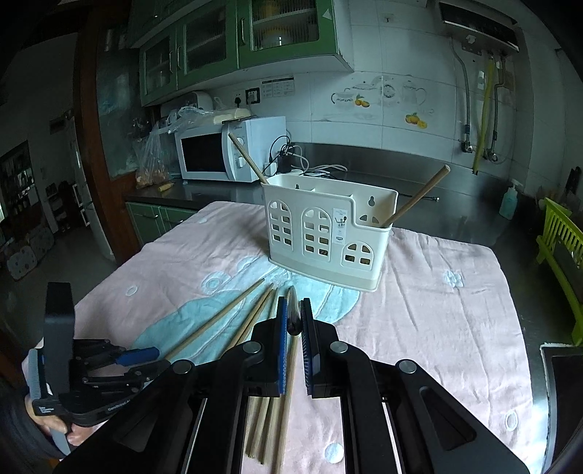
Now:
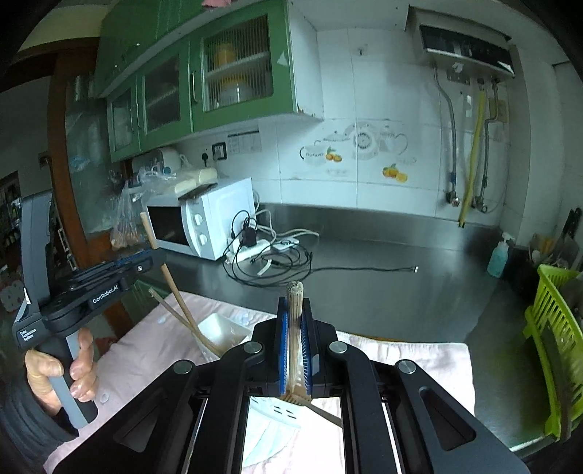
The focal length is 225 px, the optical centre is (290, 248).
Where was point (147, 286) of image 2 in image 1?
[176, 211]
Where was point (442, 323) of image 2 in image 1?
[466, 235]
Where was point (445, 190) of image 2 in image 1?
[460, 140]
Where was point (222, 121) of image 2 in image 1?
[269, 59]
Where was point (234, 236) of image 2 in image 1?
[271, 160]
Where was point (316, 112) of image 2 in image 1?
[349, 61]
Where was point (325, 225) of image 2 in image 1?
[352, 162]
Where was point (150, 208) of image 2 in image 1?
[184, 140]
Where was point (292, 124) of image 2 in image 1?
[324, 73]
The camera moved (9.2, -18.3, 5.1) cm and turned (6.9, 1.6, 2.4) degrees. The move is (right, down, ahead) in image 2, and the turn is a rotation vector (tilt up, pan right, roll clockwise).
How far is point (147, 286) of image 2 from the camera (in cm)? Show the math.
In image 1: (176, 211)
Lens distortion: too large to triangulate
Depth ≈ 76.0 cm
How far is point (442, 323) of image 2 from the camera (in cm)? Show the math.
In image 1: (466, 235)
Lens distortion: too large to triangulate
Depth ≈ 43.9 cm
